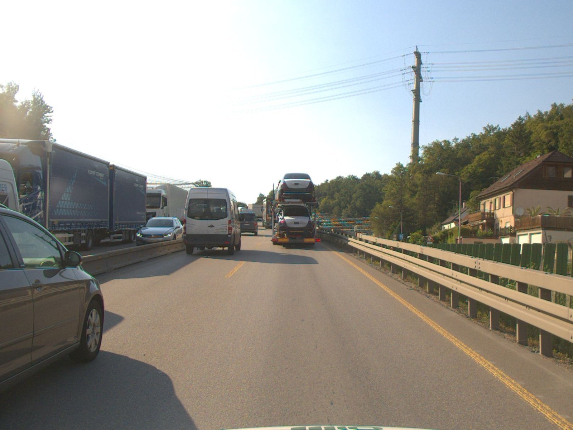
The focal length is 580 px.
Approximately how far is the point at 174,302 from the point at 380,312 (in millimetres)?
3664

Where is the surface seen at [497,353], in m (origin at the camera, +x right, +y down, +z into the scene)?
(2.42, 1.51, 6.55)

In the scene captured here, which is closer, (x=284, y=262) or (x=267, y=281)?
(x=267, y=281)

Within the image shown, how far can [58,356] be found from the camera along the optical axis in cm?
520

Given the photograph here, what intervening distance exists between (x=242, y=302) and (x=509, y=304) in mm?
5039

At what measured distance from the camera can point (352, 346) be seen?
6.89m

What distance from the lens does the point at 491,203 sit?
213 ft

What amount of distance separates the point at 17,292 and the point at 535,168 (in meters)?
59.5

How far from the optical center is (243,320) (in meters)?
8.78

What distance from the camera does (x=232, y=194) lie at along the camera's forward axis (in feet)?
79.9

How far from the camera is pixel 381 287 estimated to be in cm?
1292

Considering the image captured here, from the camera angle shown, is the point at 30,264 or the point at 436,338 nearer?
the point at 30,264

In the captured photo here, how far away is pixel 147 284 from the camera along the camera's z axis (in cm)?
1334

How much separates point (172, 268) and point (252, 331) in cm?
974

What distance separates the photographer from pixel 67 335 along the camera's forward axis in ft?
17.9

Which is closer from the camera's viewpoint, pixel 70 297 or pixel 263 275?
pixel 70 297

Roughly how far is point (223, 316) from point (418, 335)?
9.93ft

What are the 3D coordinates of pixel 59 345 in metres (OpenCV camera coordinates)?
(-2.02, 1.11, 5.23)

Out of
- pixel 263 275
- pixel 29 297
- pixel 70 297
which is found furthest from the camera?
pixel 263 275

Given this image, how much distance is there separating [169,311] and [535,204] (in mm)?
55221

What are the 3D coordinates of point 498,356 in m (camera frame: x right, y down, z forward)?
(2.37, 1.50, 6.38)

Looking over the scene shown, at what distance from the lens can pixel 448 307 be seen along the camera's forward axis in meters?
9.95

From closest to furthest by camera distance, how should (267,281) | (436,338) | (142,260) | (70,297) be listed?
(70,297) < (436,338) < (267,281) < (142,260)
